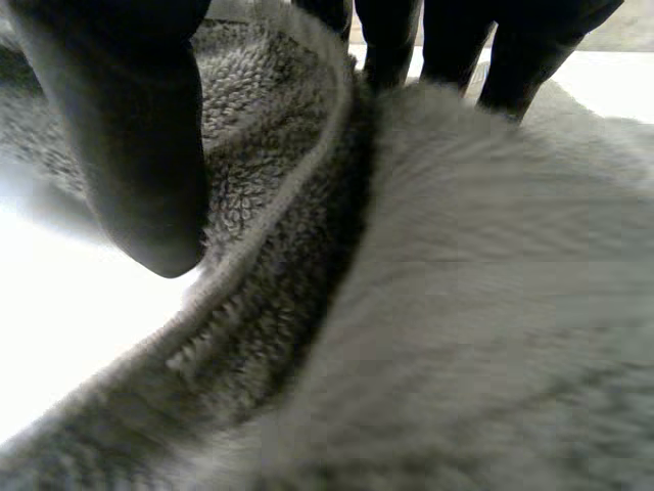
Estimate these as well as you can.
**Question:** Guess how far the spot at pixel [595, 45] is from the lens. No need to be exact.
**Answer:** 51 centimetres

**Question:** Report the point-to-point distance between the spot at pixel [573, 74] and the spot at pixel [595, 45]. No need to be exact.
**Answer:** 13 centimetres

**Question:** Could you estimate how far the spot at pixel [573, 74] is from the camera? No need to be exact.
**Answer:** 44 centimetres

